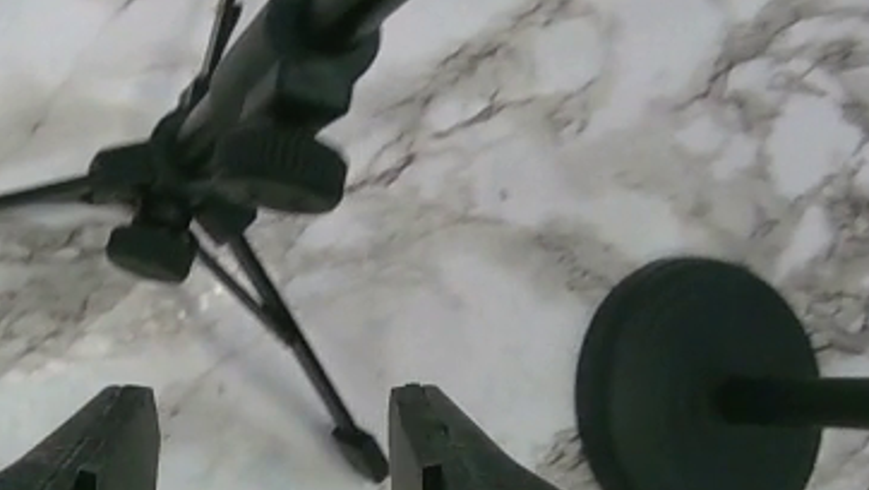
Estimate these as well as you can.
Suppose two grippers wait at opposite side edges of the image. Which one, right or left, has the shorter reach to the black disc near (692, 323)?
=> right
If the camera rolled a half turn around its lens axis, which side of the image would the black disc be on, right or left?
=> left
